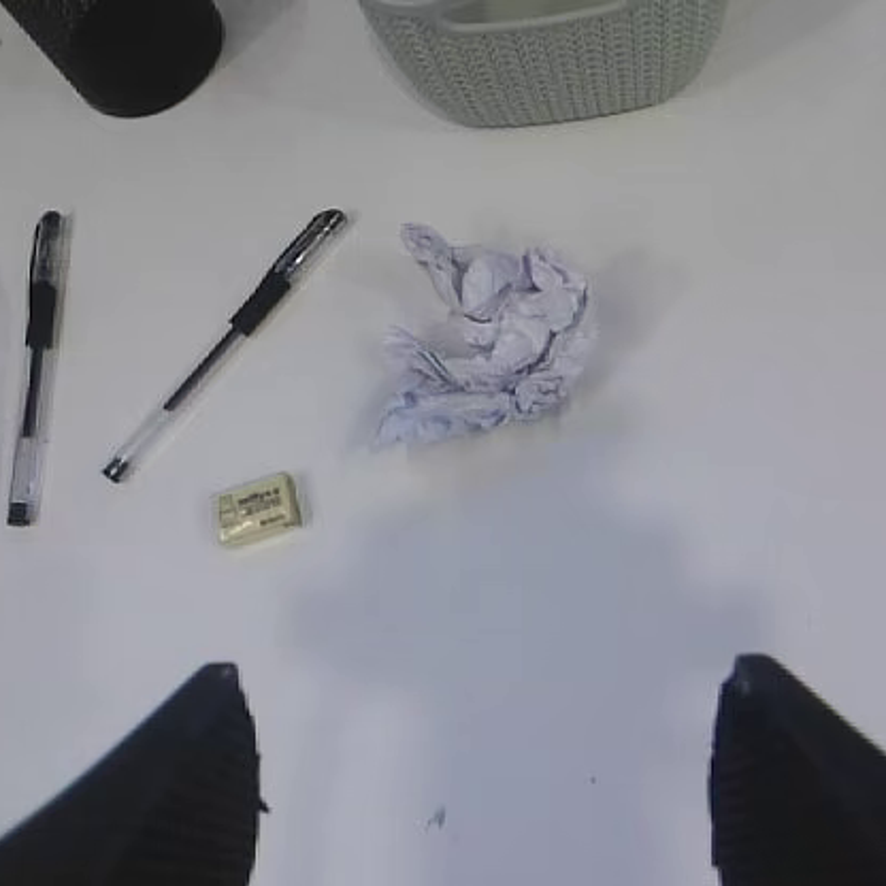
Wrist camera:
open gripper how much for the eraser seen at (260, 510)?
Around 0.023 metres.
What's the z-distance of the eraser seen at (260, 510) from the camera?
Around 0.412 metres.
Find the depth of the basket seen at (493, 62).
Around 0.400 metres.
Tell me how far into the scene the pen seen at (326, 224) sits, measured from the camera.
Around 0.456 metres.
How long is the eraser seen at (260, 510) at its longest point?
Around 0.033 metres.
